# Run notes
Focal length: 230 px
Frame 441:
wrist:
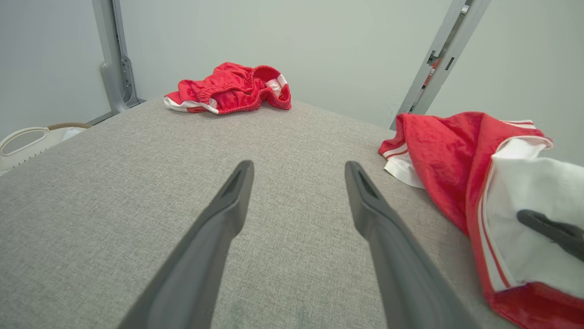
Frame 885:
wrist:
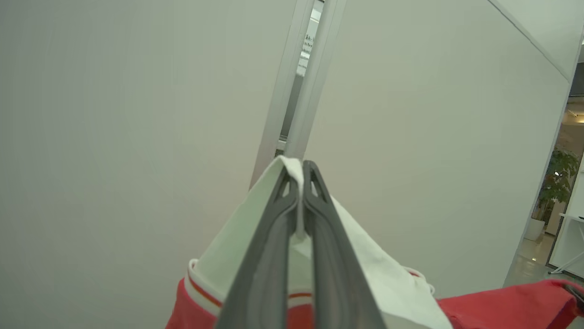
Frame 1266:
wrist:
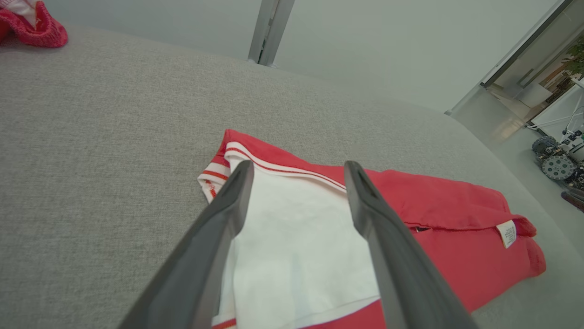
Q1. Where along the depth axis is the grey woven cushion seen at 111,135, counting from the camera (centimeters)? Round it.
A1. Approximately 18 centimeters.

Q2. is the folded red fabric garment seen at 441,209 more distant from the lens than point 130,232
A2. Yes.

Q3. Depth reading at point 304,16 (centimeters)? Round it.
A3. Approximately 59 centimeters.

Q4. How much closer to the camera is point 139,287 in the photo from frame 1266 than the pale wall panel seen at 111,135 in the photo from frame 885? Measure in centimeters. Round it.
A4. 18 centimeters.

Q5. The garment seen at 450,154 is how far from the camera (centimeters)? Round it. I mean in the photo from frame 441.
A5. Approximately 26 centimeters.

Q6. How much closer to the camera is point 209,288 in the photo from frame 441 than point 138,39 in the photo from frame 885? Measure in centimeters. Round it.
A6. 24 centimeters.

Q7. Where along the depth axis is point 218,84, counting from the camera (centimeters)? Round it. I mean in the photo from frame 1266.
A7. Approximately 28 centimeters.

